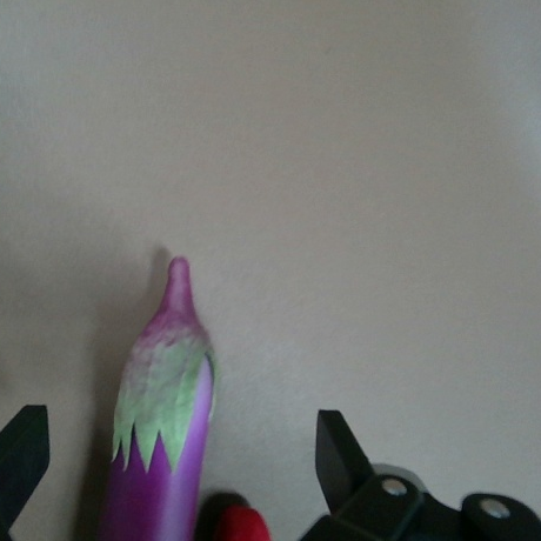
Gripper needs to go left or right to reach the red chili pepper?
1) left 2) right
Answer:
2
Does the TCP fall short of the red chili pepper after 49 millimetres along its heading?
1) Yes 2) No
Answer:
2
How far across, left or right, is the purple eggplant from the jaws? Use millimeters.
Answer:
6 millimetres to the left.
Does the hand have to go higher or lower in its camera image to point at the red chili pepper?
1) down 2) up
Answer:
1
